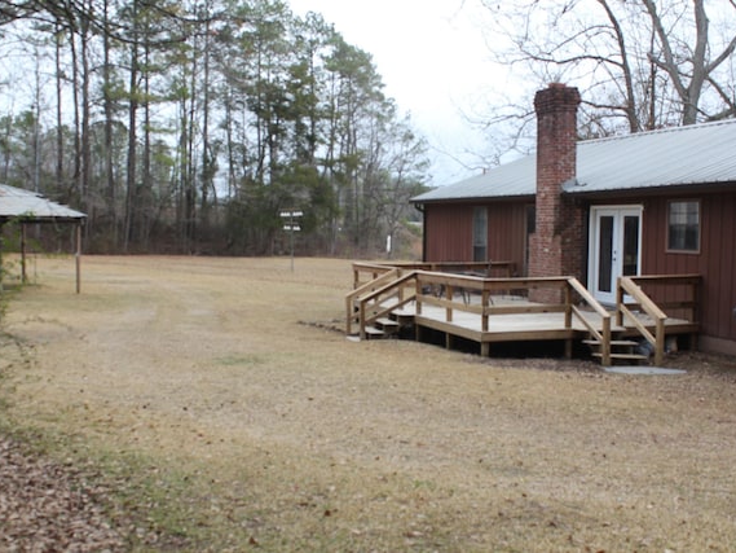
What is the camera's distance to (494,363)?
11362 millimetres

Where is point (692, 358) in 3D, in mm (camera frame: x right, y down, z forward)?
(4872, 1223, 11926)

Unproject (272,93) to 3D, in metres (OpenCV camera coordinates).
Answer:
(-5.20, -9.91, 43.47)

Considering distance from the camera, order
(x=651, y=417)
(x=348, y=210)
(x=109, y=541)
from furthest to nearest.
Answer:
(x=348, y=210) > (x=651, y=417) > (x=109, y=541)

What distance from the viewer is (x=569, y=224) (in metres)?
14.8

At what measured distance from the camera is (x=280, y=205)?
43.9m

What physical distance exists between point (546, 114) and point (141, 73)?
30556 mm

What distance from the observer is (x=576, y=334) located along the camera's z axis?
12.0 metres

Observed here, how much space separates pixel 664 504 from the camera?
16.6 ft

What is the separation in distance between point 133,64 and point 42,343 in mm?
30144

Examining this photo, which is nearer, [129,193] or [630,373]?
[630,373]

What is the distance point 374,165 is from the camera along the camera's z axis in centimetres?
5225

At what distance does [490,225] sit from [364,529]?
14.0 metres

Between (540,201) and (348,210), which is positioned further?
(348,210)

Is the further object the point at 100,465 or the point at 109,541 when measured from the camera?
the point at 100,465

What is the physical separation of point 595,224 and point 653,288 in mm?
1867

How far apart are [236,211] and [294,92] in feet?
24.0

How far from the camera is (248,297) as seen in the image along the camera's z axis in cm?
2102

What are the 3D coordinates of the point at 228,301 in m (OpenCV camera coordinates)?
(-3.46, 0.61, 19.84)

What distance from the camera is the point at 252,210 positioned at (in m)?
44.0

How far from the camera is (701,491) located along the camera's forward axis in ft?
17.8

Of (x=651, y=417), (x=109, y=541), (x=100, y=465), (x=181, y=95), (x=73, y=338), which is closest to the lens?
(x=109, y=541)

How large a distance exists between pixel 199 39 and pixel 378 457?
24.6ft
